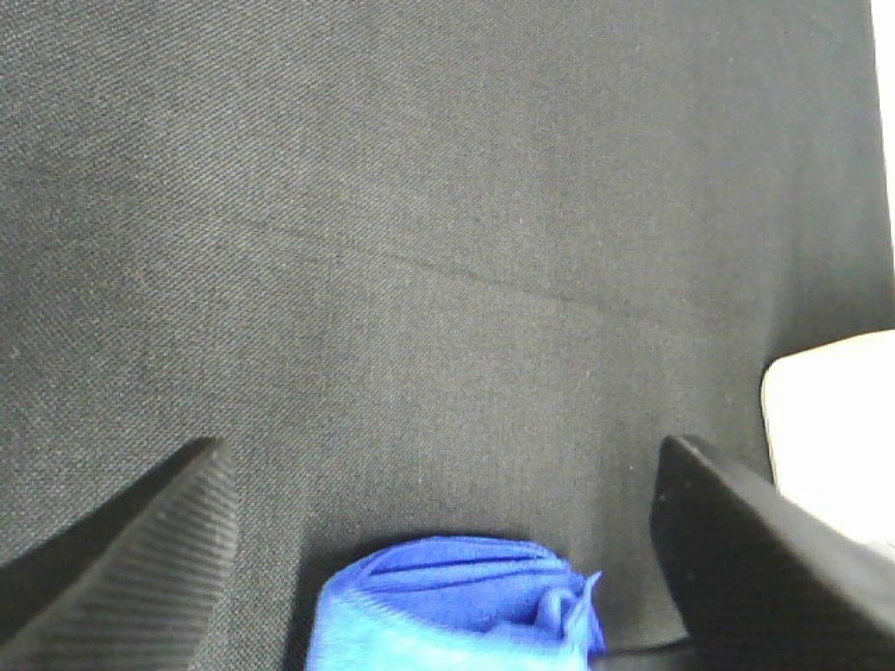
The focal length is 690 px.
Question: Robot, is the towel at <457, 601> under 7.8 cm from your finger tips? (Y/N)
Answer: N

